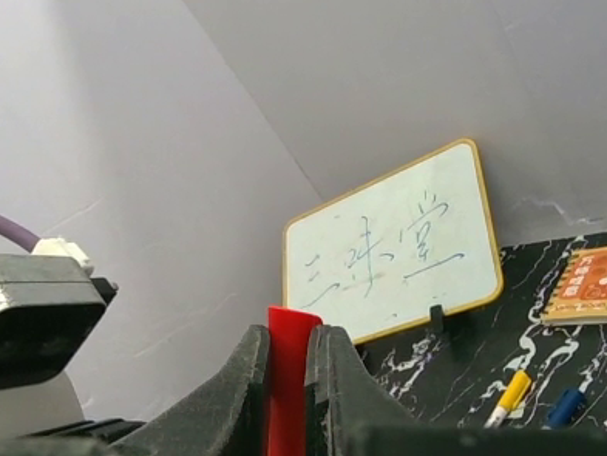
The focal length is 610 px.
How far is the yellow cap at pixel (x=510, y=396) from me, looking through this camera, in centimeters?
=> 49.2 centimeters
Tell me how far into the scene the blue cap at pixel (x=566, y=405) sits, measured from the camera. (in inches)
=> 17.5 inches
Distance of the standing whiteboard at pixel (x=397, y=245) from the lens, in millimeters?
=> 718 millimeters
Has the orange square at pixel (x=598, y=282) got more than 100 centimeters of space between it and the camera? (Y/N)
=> N
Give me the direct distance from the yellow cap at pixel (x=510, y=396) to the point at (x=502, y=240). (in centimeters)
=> 28.9 centimeters
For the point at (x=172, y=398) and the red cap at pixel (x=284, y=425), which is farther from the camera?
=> the point at (x=172, y=398)
